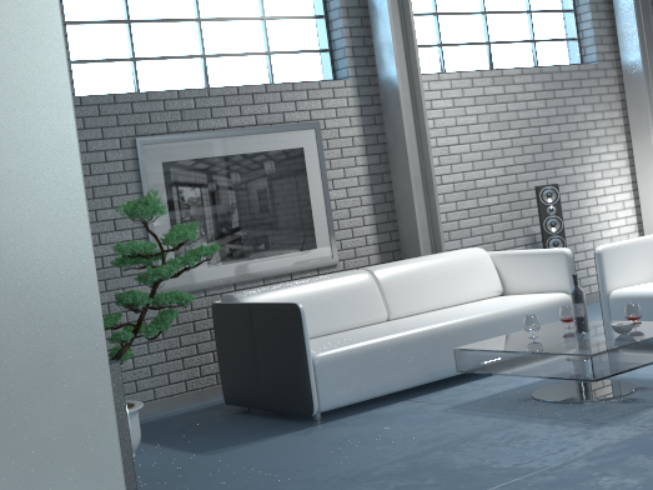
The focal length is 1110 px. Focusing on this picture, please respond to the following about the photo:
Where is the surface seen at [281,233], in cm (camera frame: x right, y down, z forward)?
(-31, -8, 755)

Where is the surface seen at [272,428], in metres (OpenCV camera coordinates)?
(-0.29, 0.99, 6.02)

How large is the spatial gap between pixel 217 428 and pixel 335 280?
4.14 ft

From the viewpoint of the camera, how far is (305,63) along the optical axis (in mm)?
8016

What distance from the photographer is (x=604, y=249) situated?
7.10 m

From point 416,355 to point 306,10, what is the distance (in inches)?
115

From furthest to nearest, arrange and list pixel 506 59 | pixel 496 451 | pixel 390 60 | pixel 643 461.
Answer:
1. pixel 506 59
2. pixel 390 60
3. pixel 496 451
4. pixel 643 461

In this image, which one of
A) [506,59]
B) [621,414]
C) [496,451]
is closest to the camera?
[496,451]

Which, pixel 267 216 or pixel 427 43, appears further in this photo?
pixel 427 43

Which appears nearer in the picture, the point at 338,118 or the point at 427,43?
the point at 338,118

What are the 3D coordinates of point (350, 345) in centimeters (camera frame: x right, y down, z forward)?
(12, 55, 613)

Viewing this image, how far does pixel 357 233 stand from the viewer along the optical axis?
7.99 metres

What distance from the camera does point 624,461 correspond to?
15.1ft

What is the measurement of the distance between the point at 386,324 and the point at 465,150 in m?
2.32

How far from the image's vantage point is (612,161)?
9.81m

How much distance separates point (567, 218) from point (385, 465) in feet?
16.2

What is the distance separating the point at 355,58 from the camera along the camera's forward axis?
26.4ft

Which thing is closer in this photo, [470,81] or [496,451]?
[496,451]

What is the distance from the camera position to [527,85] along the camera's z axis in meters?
9.19

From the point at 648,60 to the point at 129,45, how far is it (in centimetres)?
489

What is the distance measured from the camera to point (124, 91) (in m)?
7.07

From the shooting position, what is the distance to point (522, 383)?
21.2 feet

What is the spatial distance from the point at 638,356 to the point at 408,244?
267 cm
